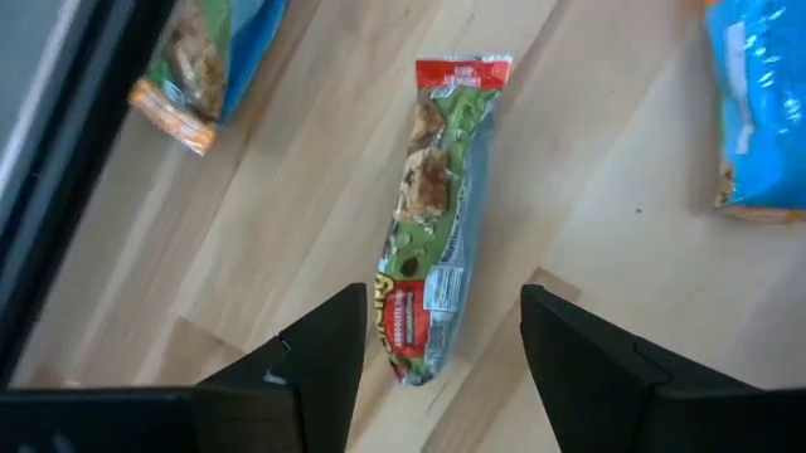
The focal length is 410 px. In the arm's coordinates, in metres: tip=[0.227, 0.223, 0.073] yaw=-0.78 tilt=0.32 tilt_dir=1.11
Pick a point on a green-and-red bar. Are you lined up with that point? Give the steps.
Green-and-red bar: pixel (431, 219)
Going straight down, the gripper lands at: (446, 277)
Gap right in the picture ~ -0.006 m
Gap up in the picture ~ 0.021 m
Picture right, in the arm's axes = (cos(yaw), sin(yaw)) = (cos(-0.78), sin(-0.78)) = (0.711, -0.703)
Picture up, in the arm's axes = (-sin(yaw), cos(yaw)) = (0.703, 0.711)
Move = gap right * picture right + gap up * picture up = -0.006 * (0.711, -0.703) + 0.021 * (0.703, 0.711) = (0.010, 0.019) m
Goal = tip + move = (0.227, 0.223) + (0.010, 0.019) = (0.237, 0.242) m
Distance to move = sqrt(0.010**2 + 0.019**2) = 0.021 m
Lined up (within 0.02 m)? 0.021 >= 0.02, so no
